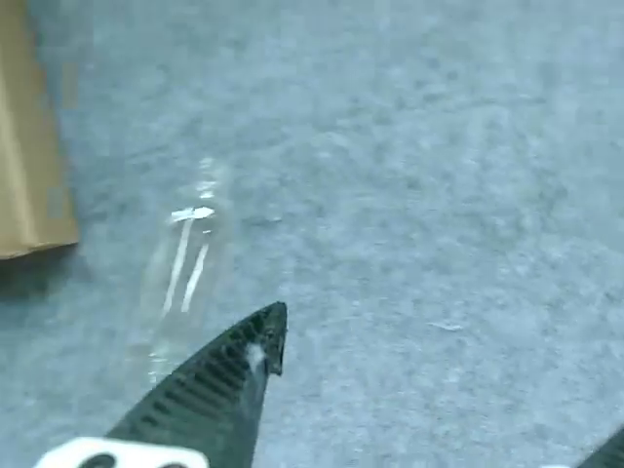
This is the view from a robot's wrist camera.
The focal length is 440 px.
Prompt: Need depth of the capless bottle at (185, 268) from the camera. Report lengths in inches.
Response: around 8.9 in

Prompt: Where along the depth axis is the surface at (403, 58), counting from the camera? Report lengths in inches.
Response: around 9.0 in

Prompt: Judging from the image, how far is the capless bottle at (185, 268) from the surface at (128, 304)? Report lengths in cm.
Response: around 3.4 cm

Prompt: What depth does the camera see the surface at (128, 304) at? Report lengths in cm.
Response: around 22.5 cm

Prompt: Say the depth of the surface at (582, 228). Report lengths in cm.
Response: around 23.4 cm

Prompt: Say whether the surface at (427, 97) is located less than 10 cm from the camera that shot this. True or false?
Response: false

